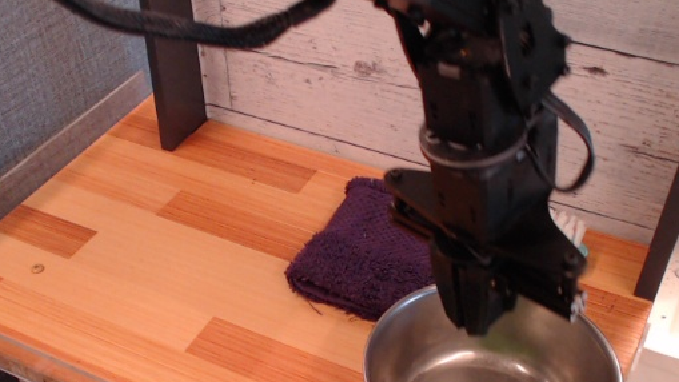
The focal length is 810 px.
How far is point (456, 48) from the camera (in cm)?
28.0
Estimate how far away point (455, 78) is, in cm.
27.7
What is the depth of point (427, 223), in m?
0.365
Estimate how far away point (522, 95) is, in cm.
27.6
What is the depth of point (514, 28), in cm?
25.4
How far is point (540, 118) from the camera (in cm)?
30.8
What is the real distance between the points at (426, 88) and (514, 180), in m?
0.055
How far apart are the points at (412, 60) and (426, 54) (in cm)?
1.0
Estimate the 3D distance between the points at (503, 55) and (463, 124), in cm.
3.5
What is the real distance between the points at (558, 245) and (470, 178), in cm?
4.6
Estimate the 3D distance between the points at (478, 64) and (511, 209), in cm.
7.2
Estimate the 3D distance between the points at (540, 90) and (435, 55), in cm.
4.1
